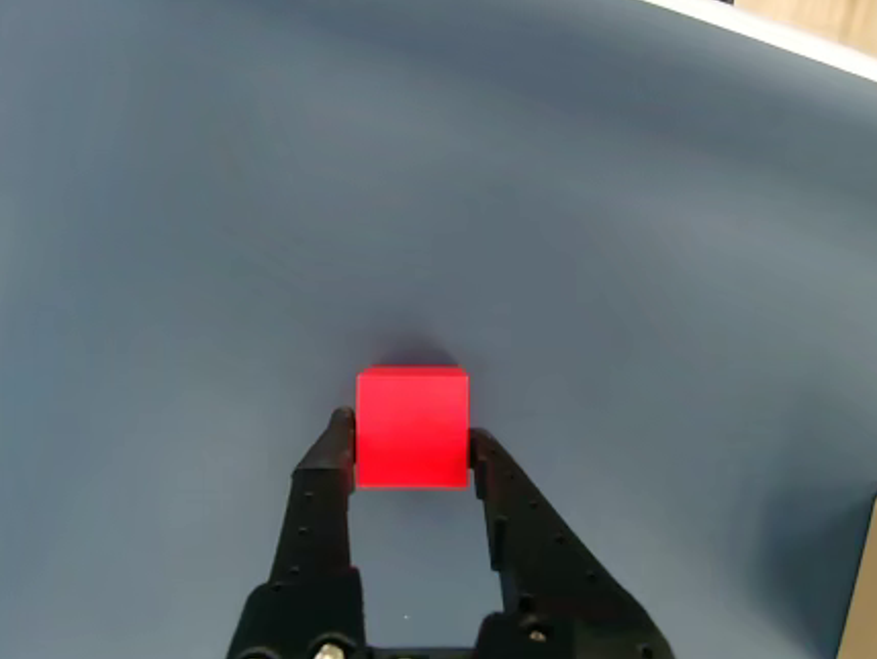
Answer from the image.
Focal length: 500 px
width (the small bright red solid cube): 3.1 cm
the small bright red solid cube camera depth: 14.0 cm
